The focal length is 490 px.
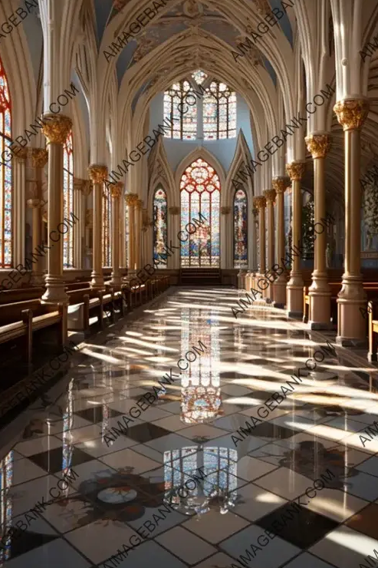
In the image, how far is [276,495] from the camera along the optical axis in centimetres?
338

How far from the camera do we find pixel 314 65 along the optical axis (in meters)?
13.1

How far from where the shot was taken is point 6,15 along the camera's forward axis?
569 inches

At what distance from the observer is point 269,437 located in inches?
178

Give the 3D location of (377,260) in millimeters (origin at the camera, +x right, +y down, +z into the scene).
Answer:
(9509, -1185, 24769)

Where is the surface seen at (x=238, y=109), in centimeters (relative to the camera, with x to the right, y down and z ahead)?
(363, -1271, 3549)

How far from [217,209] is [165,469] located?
111 feet

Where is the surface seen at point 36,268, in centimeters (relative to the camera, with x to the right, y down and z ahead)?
(-514, -54, 1669)

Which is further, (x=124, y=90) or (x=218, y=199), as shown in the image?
(x=218, y=199)

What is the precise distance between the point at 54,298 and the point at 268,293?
12.0 metres

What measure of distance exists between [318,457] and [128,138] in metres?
24.7

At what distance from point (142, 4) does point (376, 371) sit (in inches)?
607

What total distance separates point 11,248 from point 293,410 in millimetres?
13391

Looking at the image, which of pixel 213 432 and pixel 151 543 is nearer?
pixel 151 543

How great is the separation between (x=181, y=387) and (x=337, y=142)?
2396cm

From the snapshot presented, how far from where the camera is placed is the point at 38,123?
1563cm

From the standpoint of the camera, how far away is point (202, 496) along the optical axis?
11.0 ft

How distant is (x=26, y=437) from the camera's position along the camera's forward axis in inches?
178

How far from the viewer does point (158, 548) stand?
2744 mm

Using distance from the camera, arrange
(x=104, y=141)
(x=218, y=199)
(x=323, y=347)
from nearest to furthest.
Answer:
(x=323, y=347)
(x=104, y=141)
(x=218, y=199)

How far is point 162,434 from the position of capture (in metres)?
4.57

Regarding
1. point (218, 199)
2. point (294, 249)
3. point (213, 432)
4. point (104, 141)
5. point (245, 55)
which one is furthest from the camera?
point (218, 199)

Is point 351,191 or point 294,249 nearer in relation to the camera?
point 351,191
